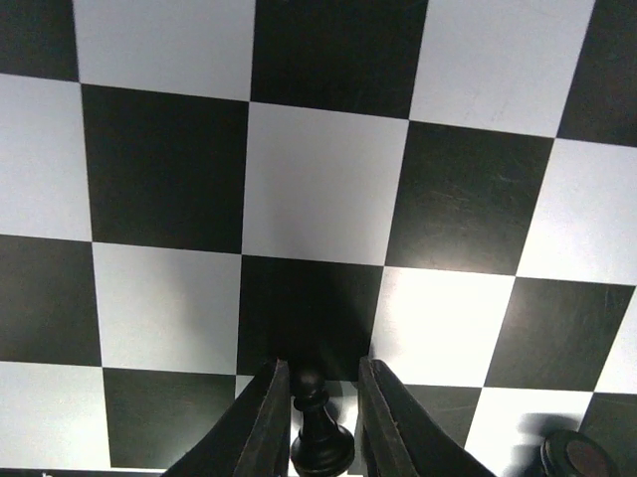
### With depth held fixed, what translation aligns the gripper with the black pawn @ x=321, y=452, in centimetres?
Approximately 0.1 centimetres to the left and 1.0 centimetres down.

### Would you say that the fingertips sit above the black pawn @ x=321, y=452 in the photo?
Yes.

